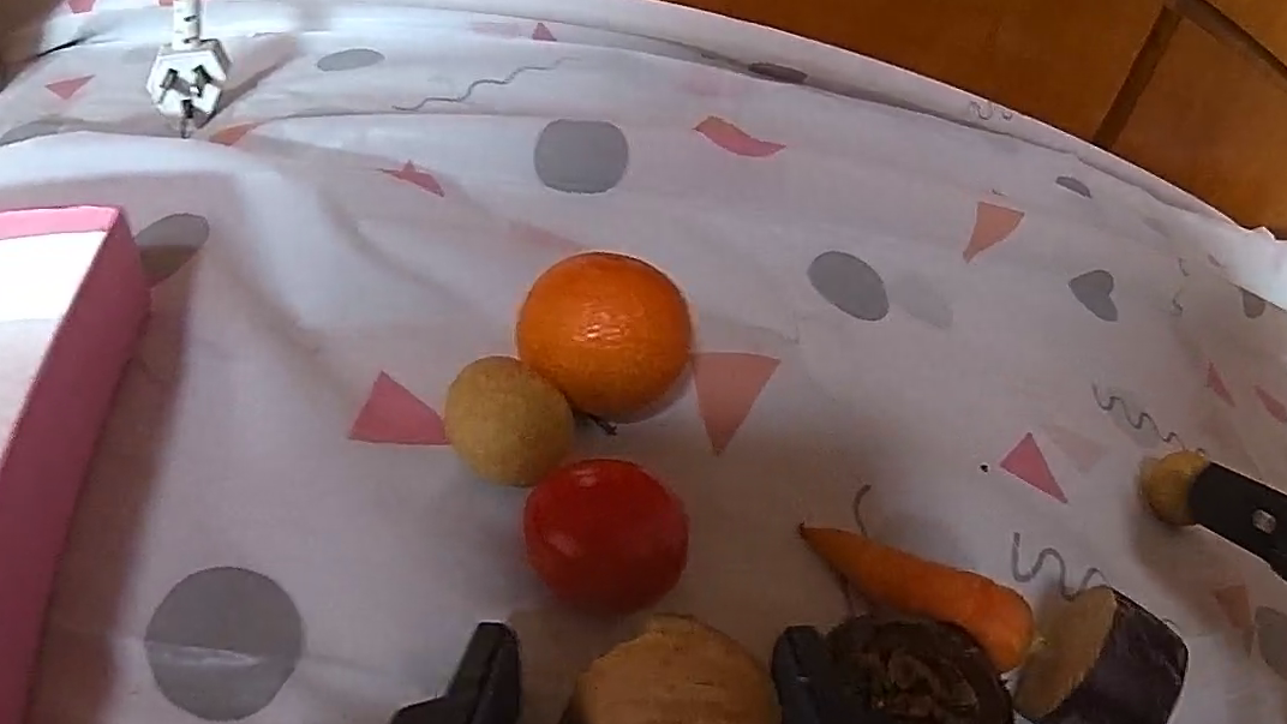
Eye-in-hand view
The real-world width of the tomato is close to 30mm.
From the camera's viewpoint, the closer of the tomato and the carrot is the tomato.
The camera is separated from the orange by 152mm.
